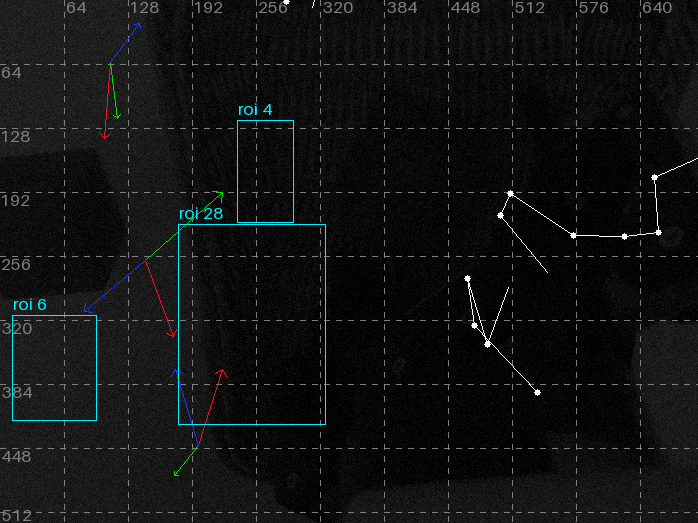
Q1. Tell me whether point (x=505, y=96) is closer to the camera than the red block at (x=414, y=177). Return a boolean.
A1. False

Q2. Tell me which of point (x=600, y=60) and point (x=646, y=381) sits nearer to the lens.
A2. Point (x=600, y=60).

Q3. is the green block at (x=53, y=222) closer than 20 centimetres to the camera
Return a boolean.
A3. False

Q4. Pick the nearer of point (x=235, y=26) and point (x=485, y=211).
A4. Point (x=235, y=26).

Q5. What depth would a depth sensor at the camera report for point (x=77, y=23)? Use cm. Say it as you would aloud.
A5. Twenty-nine centimetres.

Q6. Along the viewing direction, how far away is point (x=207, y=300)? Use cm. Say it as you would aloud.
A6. Thirty-one centimetres.

